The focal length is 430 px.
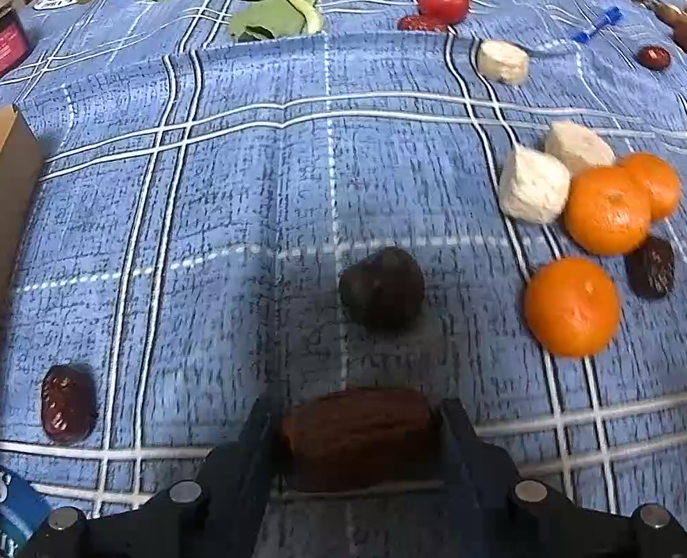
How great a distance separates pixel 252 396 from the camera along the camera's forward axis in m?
0.13

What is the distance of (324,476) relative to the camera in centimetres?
10.0

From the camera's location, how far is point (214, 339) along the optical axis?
5.41 inches

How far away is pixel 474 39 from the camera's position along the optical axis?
0.694 feet

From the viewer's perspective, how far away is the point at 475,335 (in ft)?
0.45

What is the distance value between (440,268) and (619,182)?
0.08m

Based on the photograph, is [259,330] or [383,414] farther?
[259,330]

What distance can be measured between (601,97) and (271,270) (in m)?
0.21

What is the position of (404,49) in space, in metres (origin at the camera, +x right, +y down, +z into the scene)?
(0.034, -0.133, 0.219)

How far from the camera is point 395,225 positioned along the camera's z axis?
0.518 ft

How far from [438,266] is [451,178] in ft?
0.14

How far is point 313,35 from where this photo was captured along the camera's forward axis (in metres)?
0.21

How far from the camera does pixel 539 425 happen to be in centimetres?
12.0

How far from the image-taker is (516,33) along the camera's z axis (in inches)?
9.01

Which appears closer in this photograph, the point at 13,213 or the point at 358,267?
the point at 358,267

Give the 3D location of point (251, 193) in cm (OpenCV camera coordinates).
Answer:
(-3.7, -3.4, 16.8)

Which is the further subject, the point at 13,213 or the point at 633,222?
the point at 13,213

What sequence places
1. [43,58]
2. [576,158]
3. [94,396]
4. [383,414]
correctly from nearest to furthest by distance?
[383,414] < [94,396] < [576,158] < [43,58]

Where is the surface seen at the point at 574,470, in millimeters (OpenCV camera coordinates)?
(73, 61, 112)

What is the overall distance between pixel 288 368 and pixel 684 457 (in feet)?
0.48

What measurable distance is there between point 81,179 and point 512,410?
0.21 m

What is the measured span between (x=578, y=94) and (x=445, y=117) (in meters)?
0.09

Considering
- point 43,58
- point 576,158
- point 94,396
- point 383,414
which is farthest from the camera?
point 43,58
